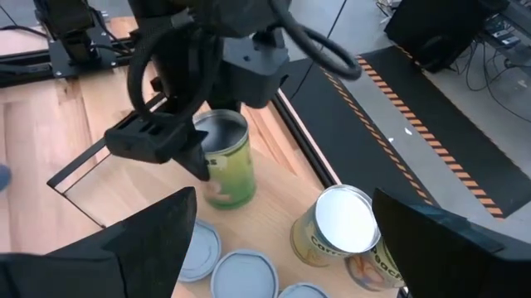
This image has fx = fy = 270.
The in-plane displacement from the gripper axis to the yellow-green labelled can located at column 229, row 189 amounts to 0.048 m left and 0.089 m down.
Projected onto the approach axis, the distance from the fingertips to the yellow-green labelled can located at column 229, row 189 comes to 0.167 m.
